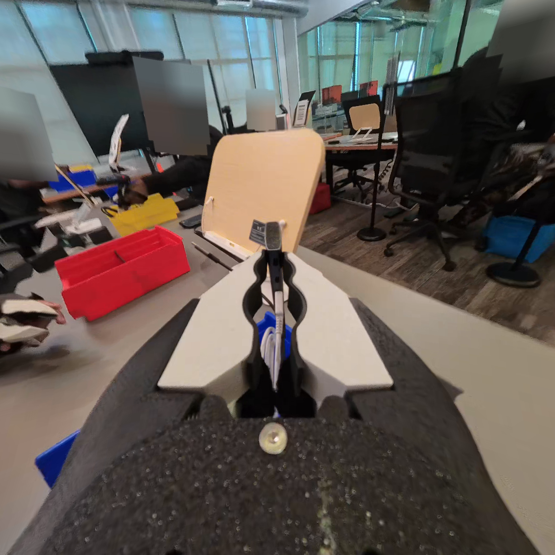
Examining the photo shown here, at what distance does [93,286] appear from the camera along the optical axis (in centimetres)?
52.5

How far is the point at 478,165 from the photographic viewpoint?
1280 mm

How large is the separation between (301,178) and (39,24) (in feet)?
18.899

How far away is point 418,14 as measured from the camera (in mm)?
4794

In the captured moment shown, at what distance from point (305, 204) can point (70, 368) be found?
531mm

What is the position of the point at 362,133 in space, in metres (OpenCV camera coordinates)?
(0.936, -1.582, 2.561)

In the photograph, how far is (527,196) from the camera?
138.4cm

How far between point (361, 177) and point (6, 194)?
3.505m

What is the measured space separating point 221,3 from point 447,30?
12.567 feet

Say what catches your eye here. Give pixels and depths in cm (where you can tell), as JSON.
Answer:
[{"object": "USB plug", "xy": [272, 240], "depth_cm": 13.3}, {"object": "blue bin", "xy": [270, 323]}]

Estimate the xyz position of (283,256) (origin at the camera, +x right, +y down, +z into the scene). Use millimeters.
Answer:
(3, -12, 136)

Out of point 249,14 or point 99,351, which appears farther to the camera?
point 249,14

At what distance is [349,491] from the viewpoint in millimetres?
42

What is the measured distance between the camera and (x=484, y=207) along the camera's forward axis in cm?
155.3

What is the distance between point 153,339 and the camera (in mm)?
77

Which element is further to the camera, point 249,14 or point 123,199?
point 249,14

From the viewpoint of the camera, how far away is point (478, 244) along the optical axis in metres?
1.655
